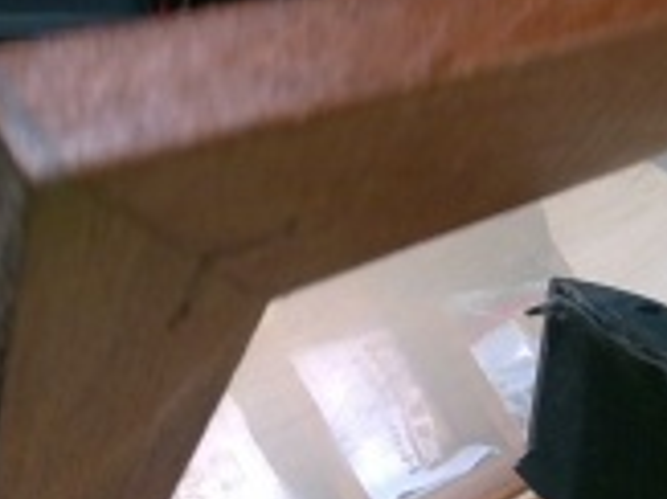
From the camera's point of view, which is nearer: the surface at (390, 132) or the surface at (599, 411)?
The surface at (390, 132)

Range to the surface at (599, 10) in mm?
About 56 mm

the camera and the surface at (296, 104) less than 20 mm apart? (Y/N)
N

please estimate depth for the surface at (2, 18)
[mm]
About 1050 mm

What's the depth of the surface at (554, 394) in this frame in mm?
About 93 mm

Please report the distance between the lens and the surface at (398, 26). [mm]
About 49 mm

